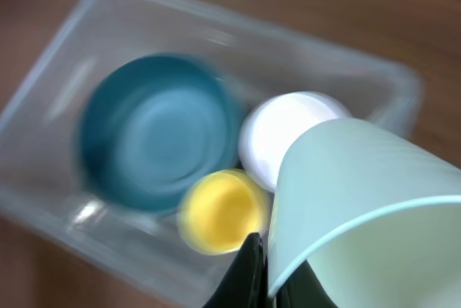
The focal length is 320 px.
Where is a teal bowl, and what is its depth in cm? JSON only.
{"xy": [160, 119], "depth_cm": 42.7}
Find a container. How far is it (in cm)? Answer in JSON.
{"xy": [133, 20], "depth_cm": 41.6}
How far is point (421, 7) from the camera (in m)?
0.479
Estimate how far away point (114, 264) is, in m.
0.398
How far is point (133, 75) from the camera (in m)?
0.413
